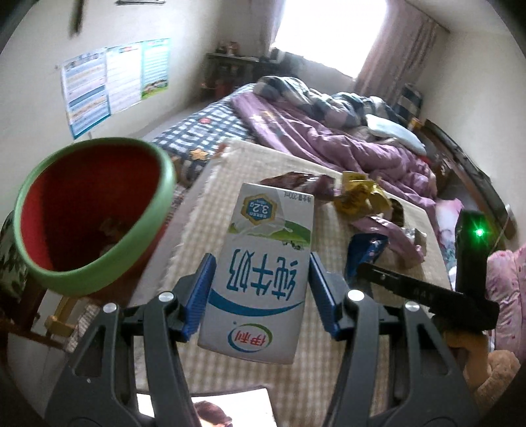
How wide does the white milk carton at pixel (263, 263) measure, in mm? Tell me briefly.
Around 50mm, I'd say.
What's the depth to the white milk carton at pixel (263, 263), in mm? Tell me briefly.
Maybe 107mm.
